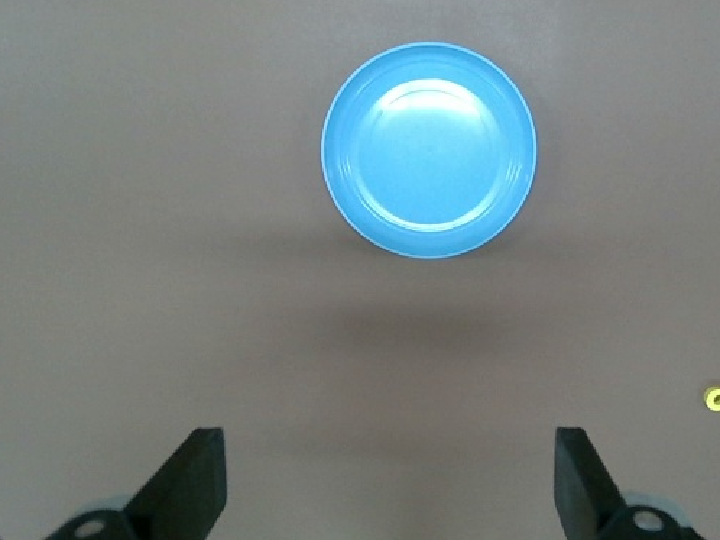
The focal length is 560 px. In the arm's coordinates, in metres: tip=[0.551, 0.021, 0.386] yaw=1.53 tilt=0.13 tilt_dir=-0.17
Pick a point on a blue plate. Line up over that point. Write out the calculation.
Blue plate: pixel (430, 142)
Going straight down, the gripper lands at: (422, 207)
Gap right in the picture ≈ 0.009 m
Gap up in the picture ≈ 0.061 m
Picture right, in the arm's axes = (cos(yaw), sin(yaw)) = (cos(1.53), sin(1.53)) = (0.041, 0.999)
Picture up, in the arm's axes = (-sin(yaw), cos(yaw)) = (-0.999, 0.041)
Move = gap right · picture right + gap up · picture up = 0.009 · (0.041, 0.999) + 0.061 · (-0.999, 0.041) = (-0.061, 0.011) m
Goal = tip + move = (0.551, 0.021) + (-0.061, 0.011) = (0.490, 0.032) m
Distance to move = √((-0.061)² + 0.011²) = 0.062 m
Already lined up (within 0.02 m)? 0.062 ≥ 0.02, so no
